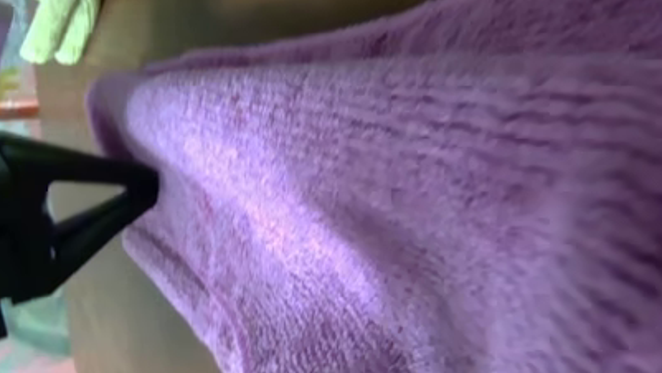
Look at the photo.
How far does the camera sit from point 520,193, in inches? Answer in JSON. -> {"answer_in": 3}
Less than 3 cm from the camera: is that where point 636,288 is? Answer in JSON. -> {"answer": false}
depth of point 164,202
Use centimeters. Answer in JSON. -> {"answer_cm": 25}
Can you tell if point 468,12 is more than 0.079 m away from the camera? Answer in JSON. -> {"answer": true}
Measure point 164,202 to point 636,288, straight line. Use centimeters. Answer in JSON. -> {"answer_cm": 22}
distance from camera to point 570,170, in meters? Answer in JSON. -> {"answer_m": 0.08}
